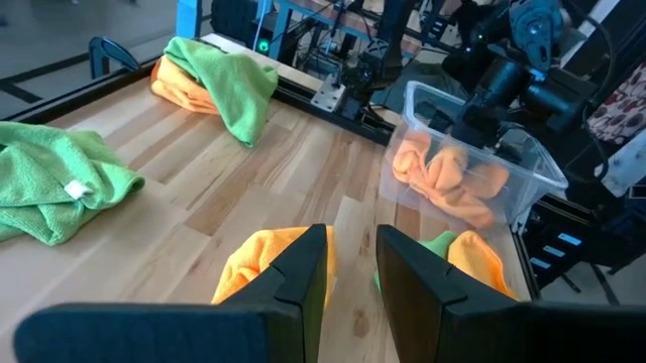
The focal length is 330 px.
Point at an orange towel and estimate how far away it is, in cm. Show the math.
Location: (174, 85)
Edge pixels: (176, 103), (194, 80)
Size in the image = √((194 - 176)² + (103 - 80)²) = 29 px
True size ≈ 5.1 cm
Distance from the camera = focal length × true size / size in the image = 330 × 5.1 / 29 = 58.0 cm
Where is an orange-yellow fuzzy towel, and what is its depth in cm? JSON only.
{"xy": [267, 242], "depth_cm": 32.5}
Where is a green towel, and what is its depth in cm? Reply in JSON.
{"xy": [55, 159], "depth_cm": 36.2}
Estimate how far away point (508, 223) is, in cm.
54.7
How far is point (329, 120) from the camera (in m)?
0.684
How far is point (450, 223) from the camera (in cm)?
56.0
